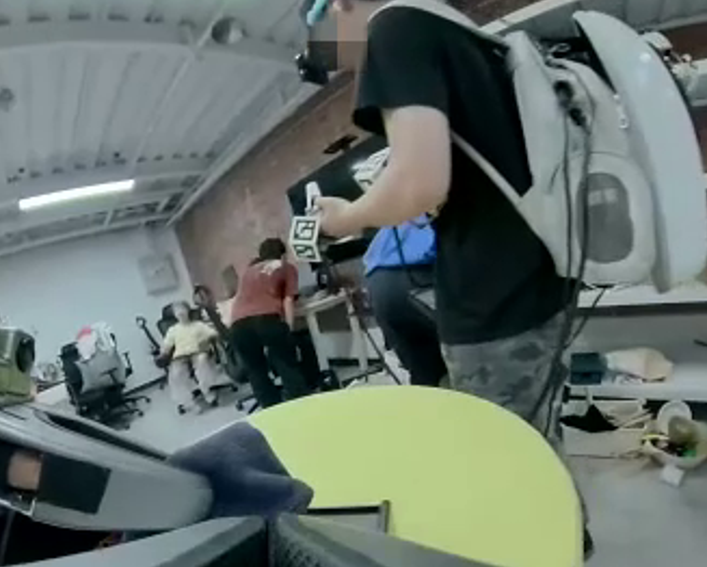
How far into the scene is the spot at pixel (558, 295), counting from the camera, in m? Digits only.

0.55

The spot at pixel (437, 498) vs the spot at pixel (314, 117), which is nearer the lens?

spot at pixel (437, 498)

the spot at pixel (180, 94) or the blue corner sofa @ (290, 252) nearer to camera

not in this picture

Where in the image can you see any cloth?

(247, 468)

